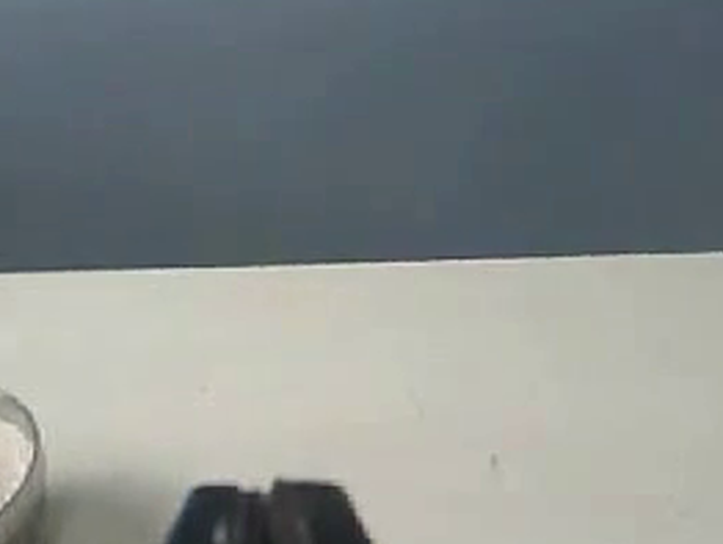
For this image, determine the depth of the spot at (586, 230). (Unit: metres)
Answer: That's 1.026 metres.
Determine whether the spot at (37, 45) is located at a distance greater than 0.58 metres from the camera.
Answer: yes
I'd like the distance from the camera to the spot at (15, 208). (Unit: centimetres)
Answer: About 114.0 centimetres.
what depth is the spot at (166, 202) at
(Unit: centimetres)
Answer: Looks like 109.8 centimetres.
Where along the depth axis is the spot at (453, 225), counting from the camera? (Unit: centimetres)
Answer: 104.7 centimetres, roughly.
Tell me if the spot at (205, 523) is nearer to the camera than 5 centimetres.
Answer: no
